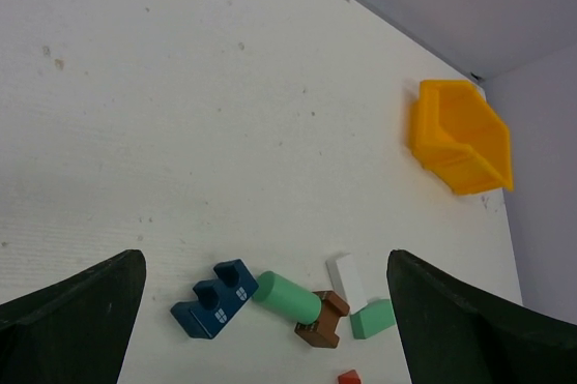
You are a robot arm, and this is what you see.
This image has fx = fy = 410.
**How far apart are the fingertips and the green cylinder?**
7.8 inches.

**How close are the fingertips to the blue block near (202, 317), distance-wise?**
6.0 inches.

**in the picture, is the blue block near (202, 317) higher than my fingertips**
No.

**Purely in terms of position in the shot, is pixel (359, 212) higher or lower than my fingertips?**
Higher.

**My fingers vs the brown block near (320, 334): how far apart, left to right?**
Right by 1.6 inches.

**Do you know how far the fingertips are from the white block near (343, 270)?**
11.4 inches.

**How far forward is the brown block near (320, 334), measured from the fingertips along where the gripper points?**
3.0 inches.

